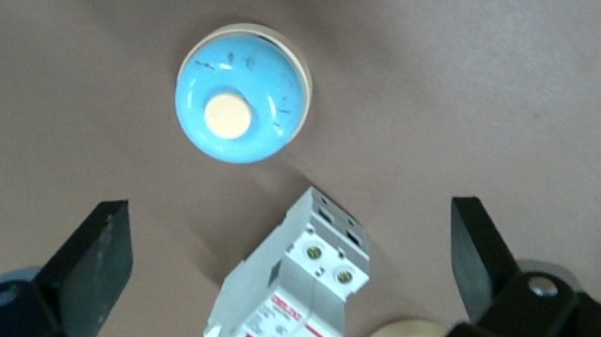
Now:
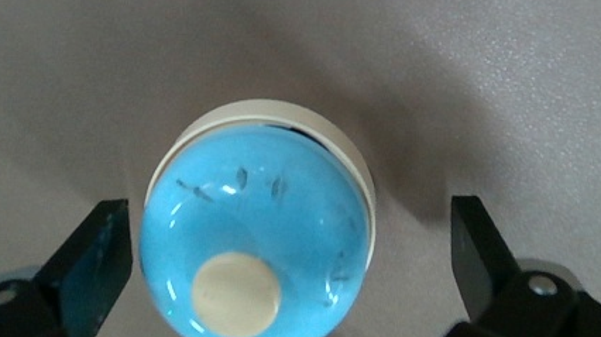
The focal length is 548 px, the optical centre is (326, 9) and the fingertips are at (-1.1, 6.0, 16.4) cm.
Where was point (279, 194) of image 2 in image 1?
[250, 65]
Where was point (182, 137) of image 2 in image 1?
[199, 42]
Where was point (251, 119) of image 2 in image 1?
[237, 31]
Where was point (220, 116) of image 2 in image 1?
[219, 31]
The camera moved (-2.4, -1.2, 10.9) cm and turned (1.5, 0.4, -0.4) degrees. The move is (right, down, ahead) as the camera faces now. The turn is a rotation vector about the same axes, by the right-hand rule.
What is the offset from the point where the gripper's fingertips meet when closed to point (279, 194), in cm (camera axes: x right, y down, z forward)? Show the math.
Same point in image 1: (250, 65)
Lens distortion: small
With the camera's turn undone = (250, 65) rotated by (-1.5, -0.4, 0.4) degrees = (245, 79)
Disparity in y = 79 - 194 = -115 px
Pixels from centre = 79 - 9 = 70 px
Depth = (focal length * move down - pixels from centre * move ahead) / disparity = (548 * (-1.2) - 70 * 10.9) / (-115) = (-657.6 - 763) / (-115) = -1420.6 / (-115) = 12.4 cm
Right of the camera = (x - centre x) * depth / focal length = (279 - 326) * 12.4 / 548 = -1.1 cm
Down from the camera = (y - centre y) * depth / focal length = (194 - 9) * 12.4 / 548 = 4.2 cm
Offset = (right, down, depth) - fingertips = (-1.1, 4.2, 12.4) - (-1.1, 6.0, 16.4) = (0.0, -1.8, -4.0) cm
Between the fingers? no
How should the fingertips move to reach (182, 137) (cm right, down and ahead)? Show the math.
Same point in image 1: (199, 42)
Lens distortion: small
With the camera's turn undone = (199, 42) rotated by (-1.5, -0.4, 0.4) degrees = (194, 56)
Disparity in y = 56 - 137 = -81 px
Pixels from centre = 56 - 9 = 47 px
Depth = (focal length * move down - pixels from centre * move ahead) / disparity = (548 * (-1.2) - 47 * 10.9) / (-81) = (-657.6 - 512.3) / (-81) = -1169.9 / (-81) = 14.4 cm
Right of the camera = (x - centre x) * depth / focal length = (182 - 326) * 14.4 / 548 = -3.8 cm
Down from the camera = (y - centre y) * depth / focal length = (137 - 9) * 14.4 / 548 = 3.4 cm
Offset = (right, down, depth) - fingertips = (-3.8, 3.4, 14.4) - (-1.1, 6.0, 16.4) = (-2.7, -2.6, -2.0) cm
Between the fingers? no
